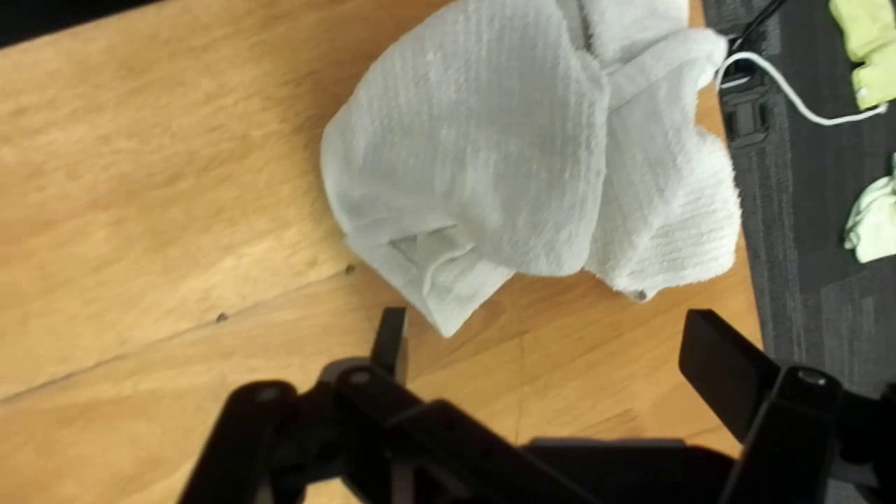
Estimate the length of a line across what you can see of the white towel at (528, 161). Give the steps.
Physical size: about 18.3 cm
Endpoints: (324, 178), (721, 145)
Size in the image = sqrt((721 - 324)^2 + (178 - 145)^2) = 398 px
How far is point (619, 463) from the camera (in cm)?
9.0
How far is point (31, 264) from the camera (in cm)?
23.6
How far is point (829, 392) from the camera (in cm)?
11.0
